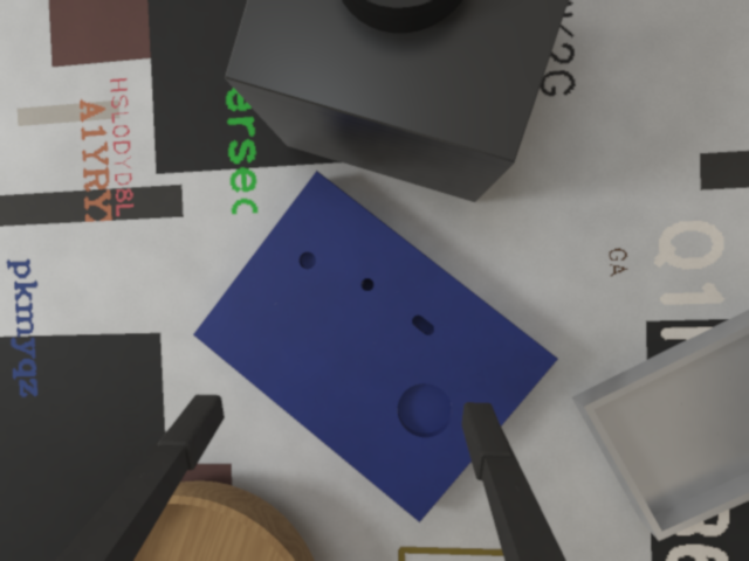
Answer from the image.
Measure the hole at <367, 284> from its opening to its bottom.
10 mm.
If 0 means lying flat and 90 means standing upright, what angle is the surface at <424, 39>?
0°.
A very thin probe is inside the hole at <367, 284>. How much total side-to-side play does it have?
6 mm.
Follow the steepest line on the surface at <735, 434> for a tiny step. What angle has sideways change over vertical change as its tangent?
90°.
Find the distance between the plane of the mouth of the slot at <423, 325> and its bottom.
8 mm.
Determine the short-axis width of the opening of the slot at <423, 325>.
5 mm.
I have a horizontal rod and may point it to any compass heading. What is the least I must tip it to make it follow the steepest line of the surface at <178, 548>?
0°.
